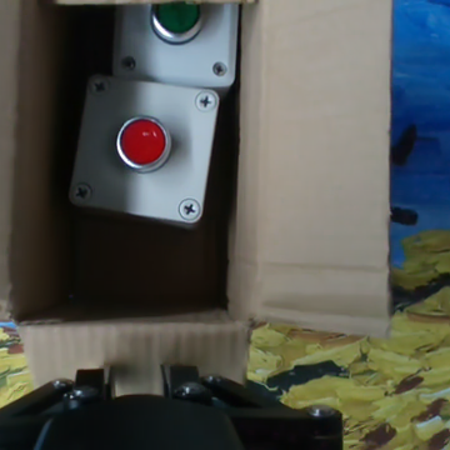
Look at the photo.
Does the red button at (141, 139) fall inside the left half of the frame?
yes

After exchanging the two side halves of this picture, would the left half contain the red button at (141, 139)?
no

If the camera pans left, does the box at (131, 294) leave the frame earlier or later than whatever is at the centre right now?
later

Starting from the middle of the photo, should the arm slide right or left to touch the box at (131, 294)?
left

